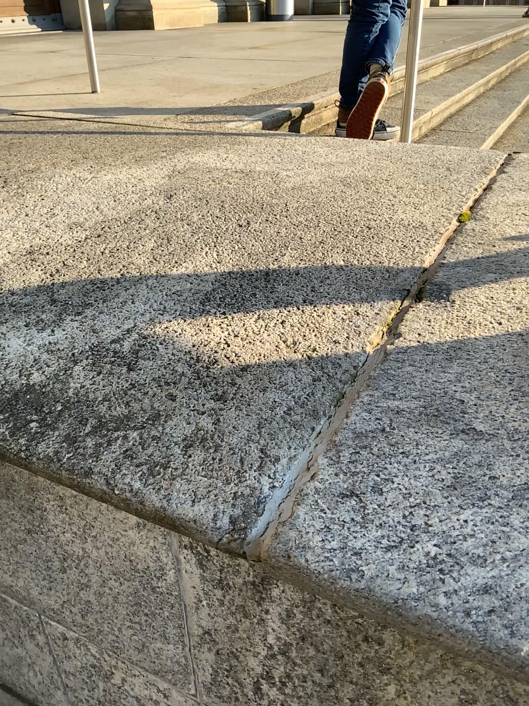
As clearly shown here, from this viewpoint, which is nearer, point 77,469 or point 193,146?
point 77,469

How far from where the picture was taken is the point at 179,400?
605mm

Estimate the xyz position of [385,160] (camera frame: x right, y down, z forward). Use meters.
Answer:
(0.30, -0.45, 1.44)

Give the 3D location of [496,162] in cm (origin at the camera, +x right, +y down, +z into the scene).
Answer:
(55, -43, 138)

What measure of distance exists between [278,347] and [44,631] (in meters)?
0.78

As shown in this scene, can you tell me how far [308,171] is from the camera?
133cm

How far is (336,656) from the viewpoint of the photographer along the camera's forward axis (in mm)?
676

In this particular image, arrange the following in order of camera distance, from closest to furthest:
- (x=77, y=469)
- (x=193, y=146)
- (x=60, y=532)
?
(x=77, y=469), (x=60, y=532), (x=193, y=146)

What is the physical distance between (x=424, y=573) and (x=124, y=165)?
4.06ft

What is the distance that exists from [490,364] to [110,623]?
0.71 meters

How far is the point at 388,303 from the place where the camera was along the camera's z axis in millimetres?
770

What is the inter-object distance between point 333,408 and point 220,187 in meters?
0.76

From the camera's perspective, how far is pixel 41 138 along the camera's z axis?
173 centimetres

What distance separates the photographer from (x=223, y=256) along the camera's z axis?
907 millimetres

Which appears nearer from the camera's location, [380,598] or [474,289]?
[380,598]

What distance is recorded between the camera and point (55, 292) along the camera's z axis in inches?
32.4

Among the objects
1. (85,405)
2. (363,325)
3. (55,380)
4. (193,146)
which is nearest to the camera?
(85,405)

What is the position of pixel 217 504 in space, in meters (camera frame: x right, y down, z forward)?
(-0.04, 0.13, 0.49)

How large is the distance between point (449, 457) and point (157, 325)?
15.3 inches

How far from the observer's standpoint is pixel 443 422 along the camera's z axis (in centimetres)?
56

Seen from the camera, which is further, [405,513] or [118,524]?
[118,524]

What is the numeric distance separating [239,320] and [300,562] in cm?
36

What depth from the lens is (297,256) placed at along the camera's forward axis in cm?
90
